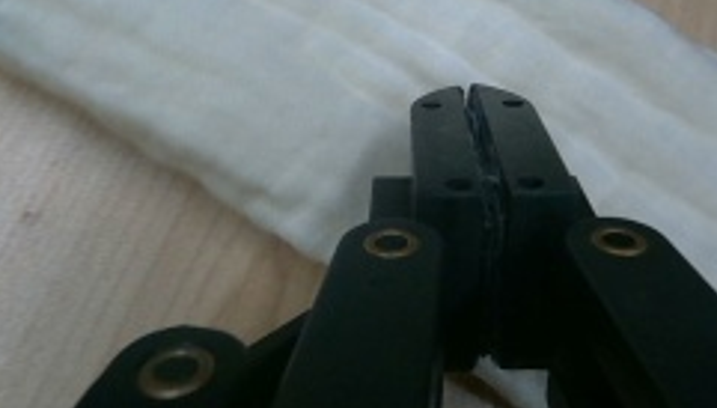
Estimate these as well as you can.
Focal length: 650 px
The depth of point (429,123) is 91 millimeters.
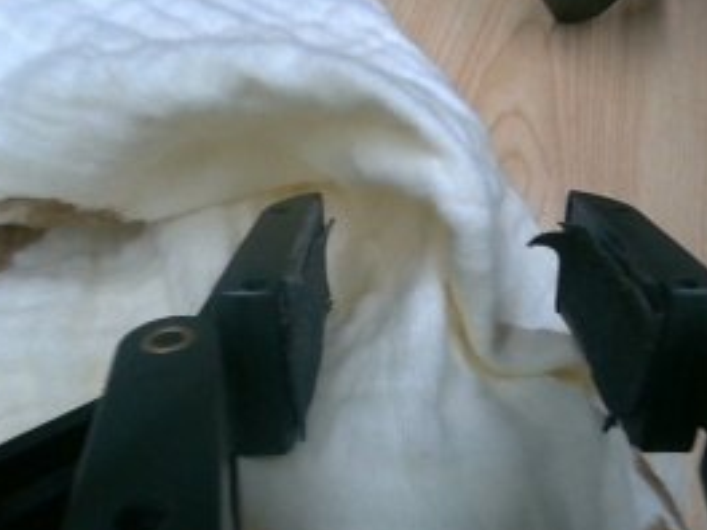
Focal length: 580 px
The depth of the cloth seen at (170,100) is 103 millimeters.
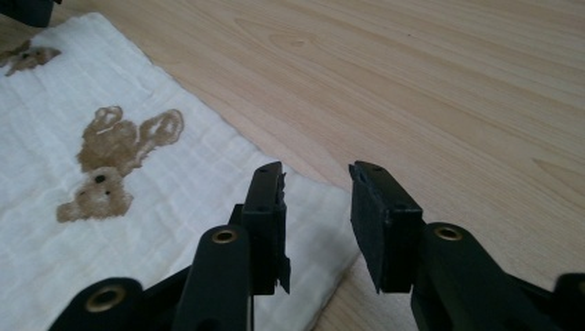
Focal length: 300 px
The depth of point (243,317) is 49 millimeters.
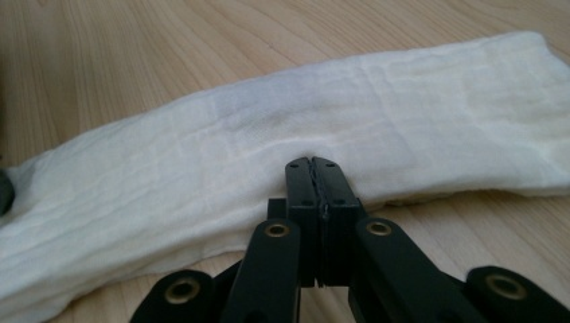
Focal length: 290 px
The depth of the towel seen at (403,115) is 107 millimeters.
